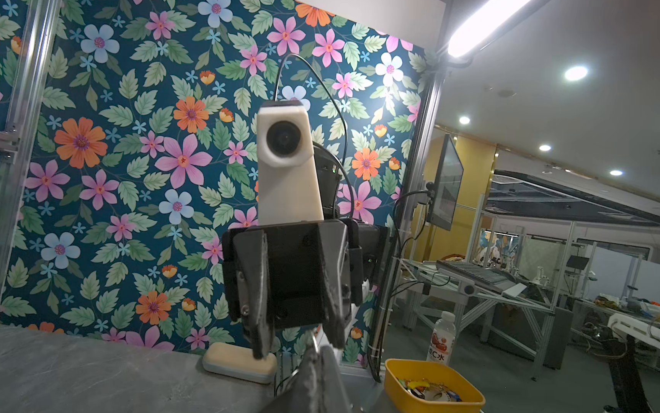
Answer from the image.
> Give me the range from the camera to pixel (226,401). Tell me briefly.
Approximately 0.52m.
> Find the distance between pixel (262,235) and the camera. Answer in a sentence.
Pixel (262,235) sits about 0.17m away.
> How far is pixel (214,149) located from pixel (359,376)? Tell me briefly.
Looks like 0.72m.
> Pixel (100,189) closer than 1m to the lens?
Yes.
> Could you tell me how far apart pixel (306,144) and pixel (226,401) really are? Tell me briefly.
Around 0.59m, point to point.
